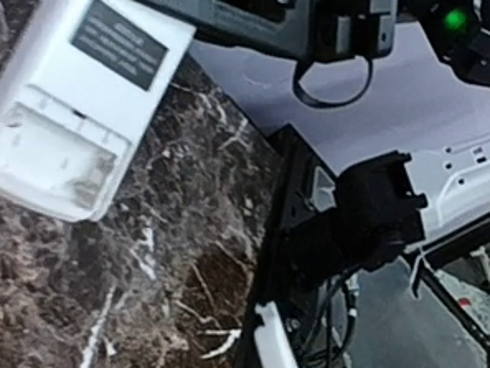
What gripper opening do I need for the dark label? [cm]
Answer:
Around 1.6 centimeters
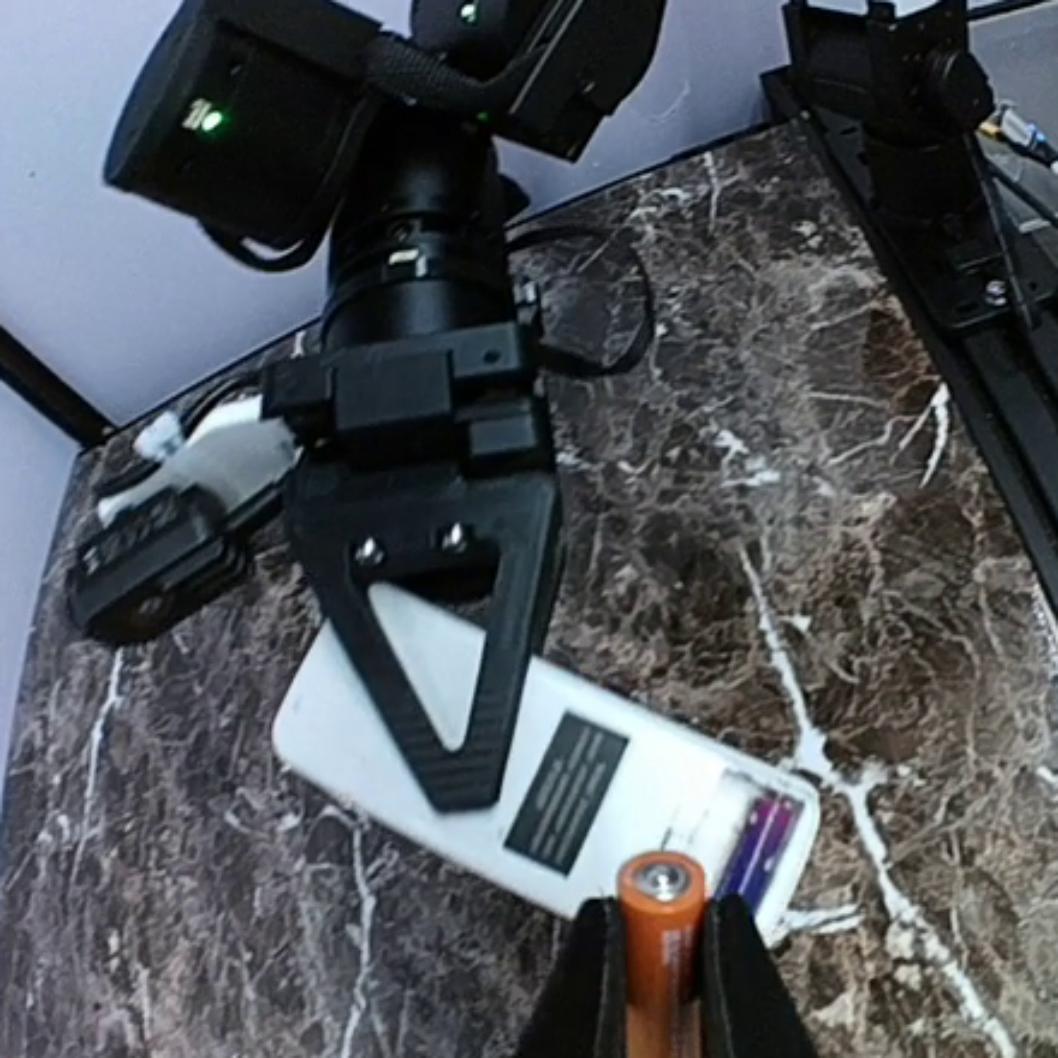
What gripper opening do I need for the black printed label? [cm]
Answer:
Around 1.6 centimeters
